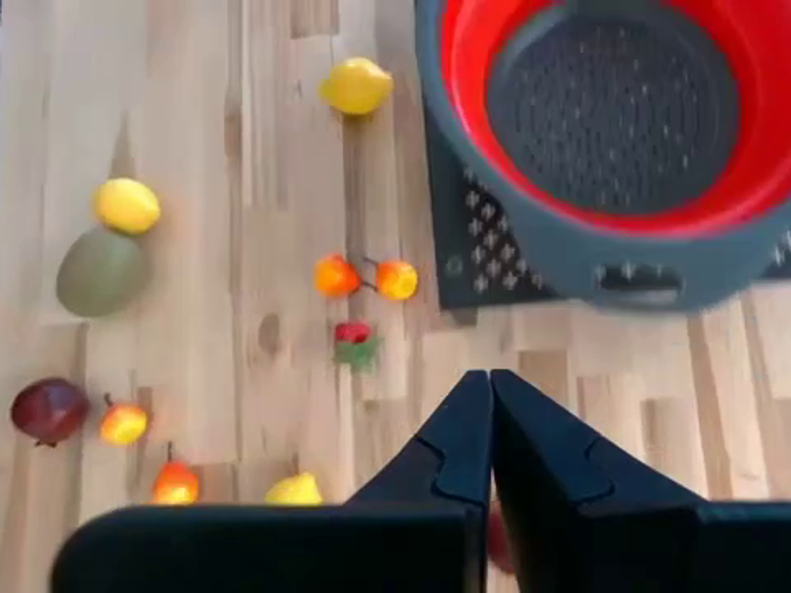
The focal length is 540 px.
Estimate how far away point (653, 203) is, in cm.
29.4
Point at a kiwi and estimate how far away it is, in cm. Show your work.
Pixel: (102, 272)
Edges: (82, 315), (122, 236)
Size in the image = sqrt((122 - 82)^2 + (315 - 236)^2) = 89 px
Actual size ≈ 6.9 cm
Distance from the camera = focal length * actual size / size in the image = 540 * 6.9 / 89 = 41.9 cm
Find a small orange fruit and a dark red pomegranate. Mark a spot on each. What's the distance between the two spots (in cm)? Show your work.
Small orange fruit: pixel (338, 280), depth ≈ 41.7 cm
Dark red pomegranate: pixel (51, 406), depth ≈ 39.7 cm
Offset in the image plane ≈ 23.1 cm
Depth offset = 41.7 - 39.7 = 2.0 cm
Distance = sqrt(offset in the image plane^2 + depth offset^2) = sqrt(23.1^2 + 2.0^2) = 23.2 cm
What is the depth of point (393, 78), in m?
0.46
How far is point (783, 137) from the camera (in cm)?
24.8
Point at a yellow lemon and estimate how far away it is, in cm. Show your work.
Pixel: (126, 200)
Edges: (126, 178), (126, 233)
Size in the image = 233 - 178 = 55 px
Actual size ≈ 4.3 cm
Distance from the camera = focal length * actual size / size in the image = 540 * 4.3 / 55 = 42.2 cm
